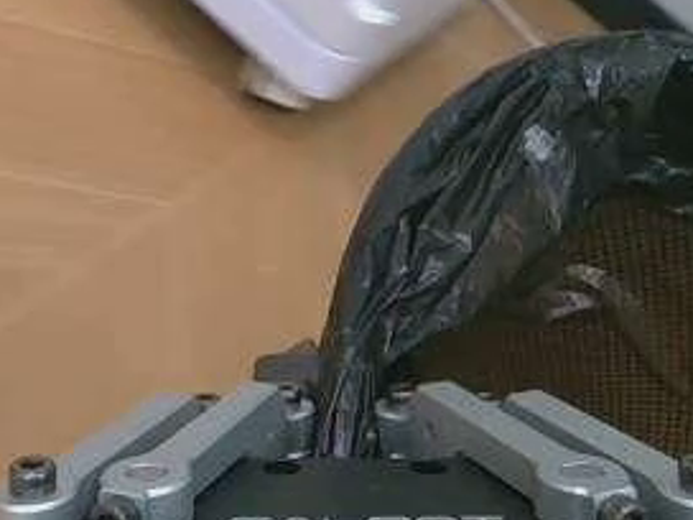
Less than 390 millimeters between the lens and point (103,284)? (yes/no)
no

Less than 1000 millimeters between the lens and point (210,274)? (yes/no)
yes

Less than 1500 millimeters between the lens and point (47,110)? (yes/no)
yes

